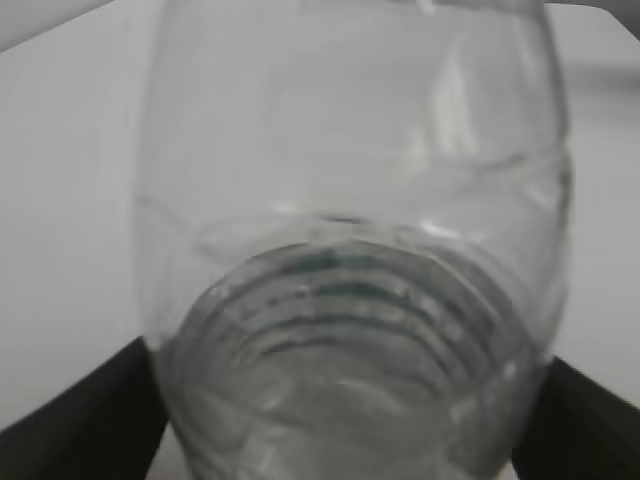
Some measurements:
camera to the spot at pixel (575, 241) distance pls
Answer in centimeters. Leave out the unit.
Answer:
23.8
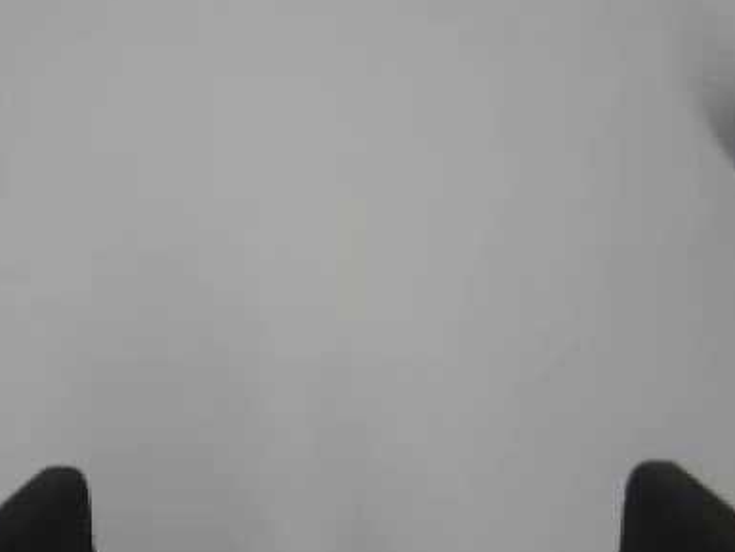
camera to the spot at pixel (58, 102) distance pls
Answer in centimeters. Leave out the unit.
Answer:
56.2
